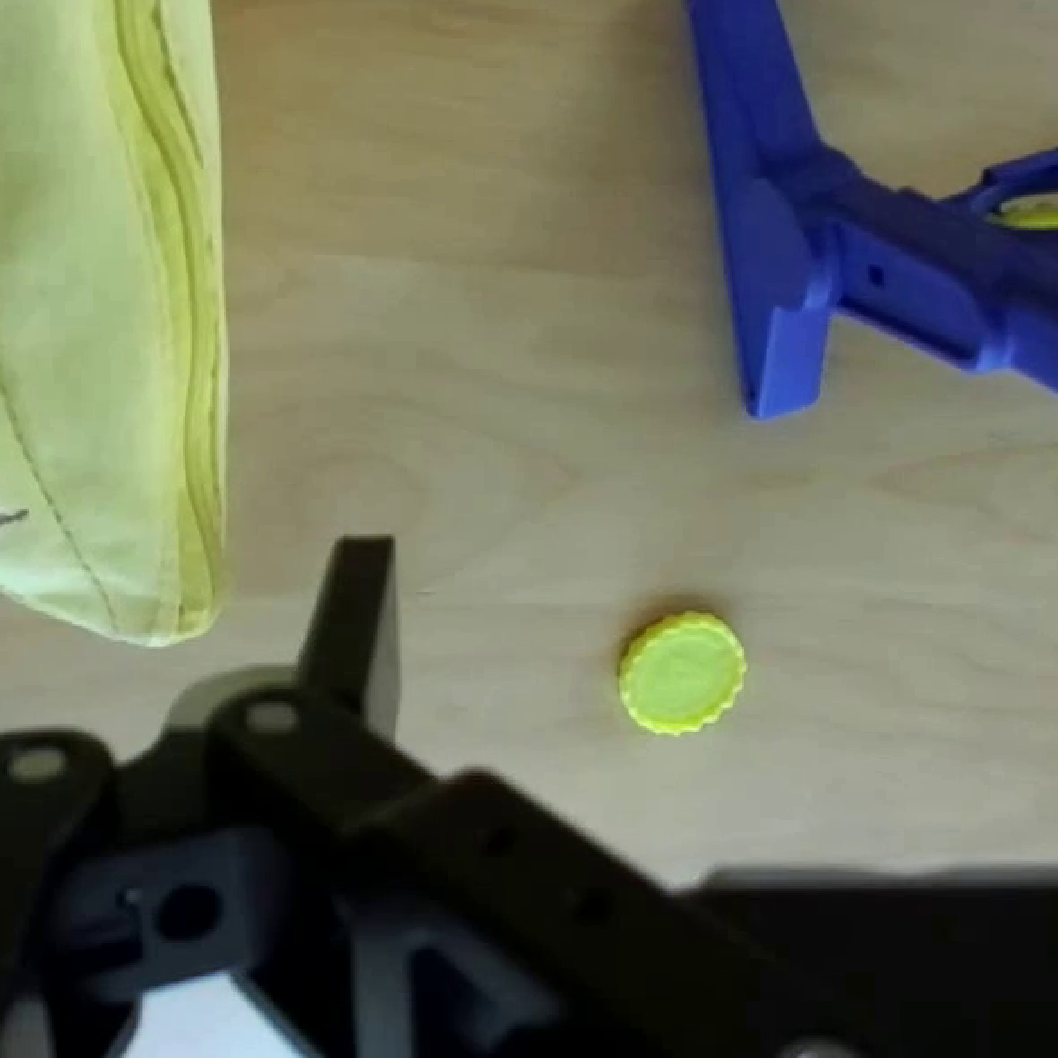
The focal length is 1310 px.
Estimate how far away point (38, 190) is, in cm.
19.4
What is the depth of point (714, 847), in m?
0.35
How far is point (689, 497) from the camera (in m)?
0.30
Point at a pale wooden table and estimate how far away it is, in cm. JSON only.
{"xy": [467, 217], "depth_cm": 26.4}
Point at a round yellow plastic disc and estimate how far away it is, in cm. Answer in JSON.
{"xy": [682, 673], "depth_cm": 31.7}
